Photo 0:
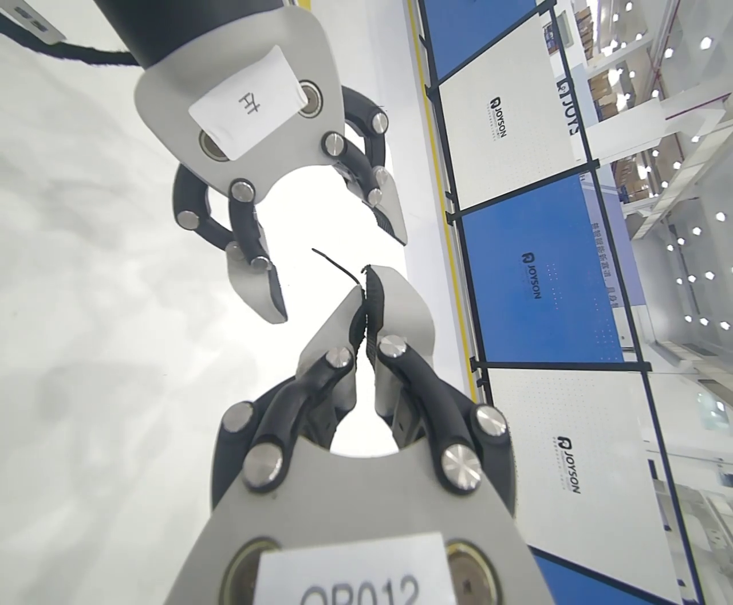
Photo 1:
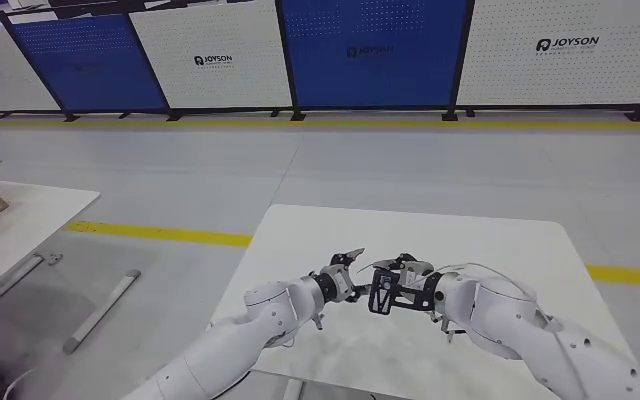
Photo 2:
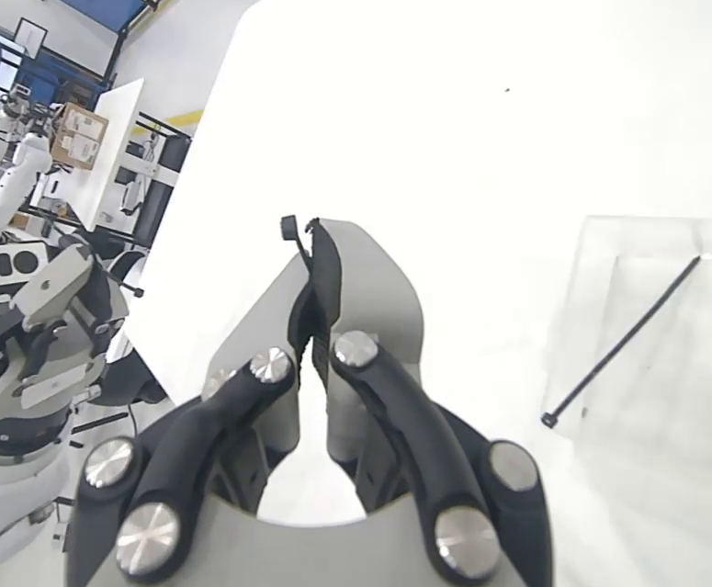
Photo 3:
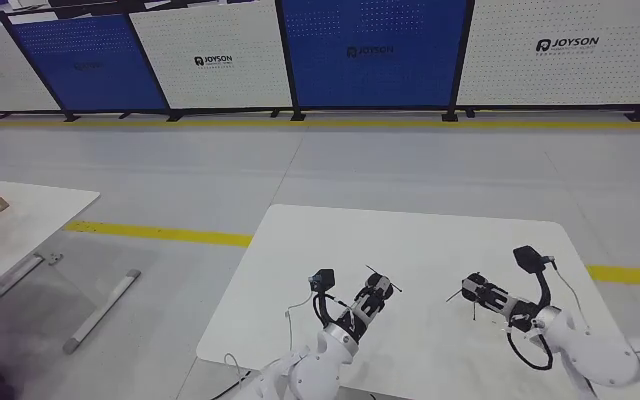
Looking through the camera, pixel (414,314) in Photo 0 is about 0.10 m away.
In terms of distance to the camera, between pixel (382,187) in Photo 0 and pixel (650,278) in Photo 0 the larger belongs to pixel (650,278) in Photo 0.
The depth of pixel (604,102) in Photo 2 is 0.23 m.
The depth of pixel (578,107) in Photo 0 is 1.91 m.
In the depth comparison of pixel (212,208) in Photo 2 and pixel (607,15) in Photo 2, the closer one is pixel (607,15) in Photo 2.
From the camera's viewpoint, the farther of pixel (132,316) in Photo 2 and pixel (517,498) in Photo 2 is pixel (132,316) in Photo 2.
